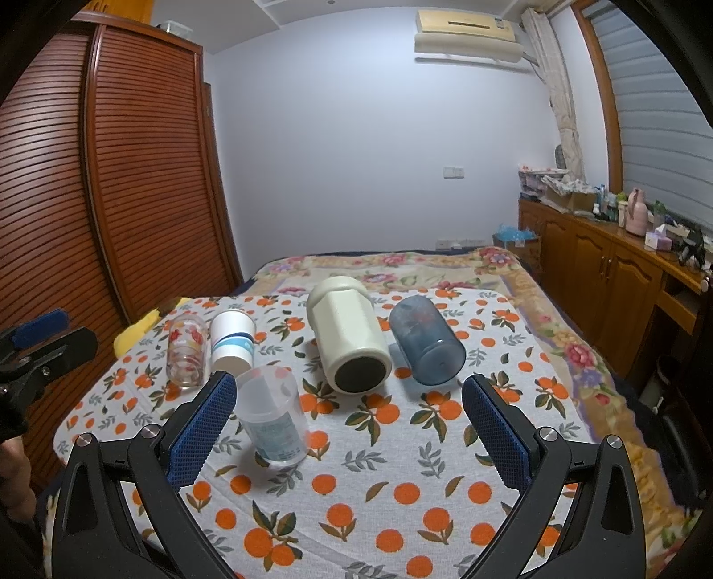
What is the depth value of the surface at column 247, row 192? A rough figure will do.
Answer:
Approx. 7 ft.
how far between the surface at column 282, row 112 and the surface at column 378, row 197
A rough figure will do.
Answer:
Approx. 4 ft.
So is the surface at column 283, row 187 further from the camera than 3.9 ft, would you say?
Answer:
Yes.
how much farther is the surface at column 378, row 197 compared to the surface at column 280, row 341
A rough figure will do.
Answer:
Approx. 6 ft.
